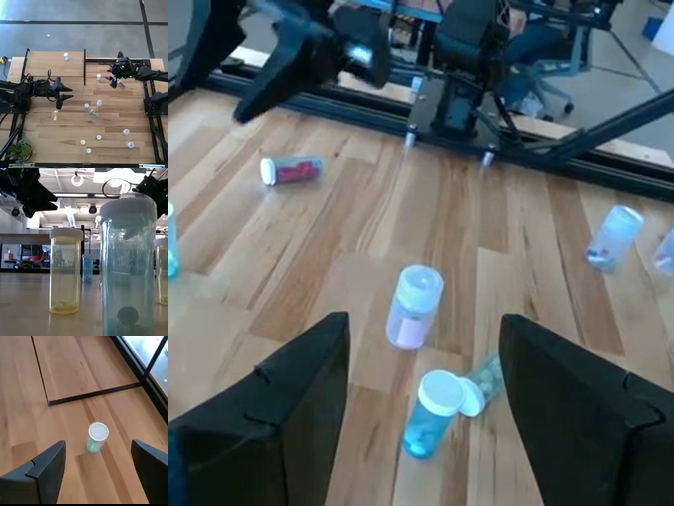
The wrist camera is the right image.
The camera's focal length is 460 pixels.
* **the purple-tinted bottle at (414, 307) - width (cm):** 3.3
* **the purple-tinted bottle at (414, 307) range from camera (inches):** 12.6
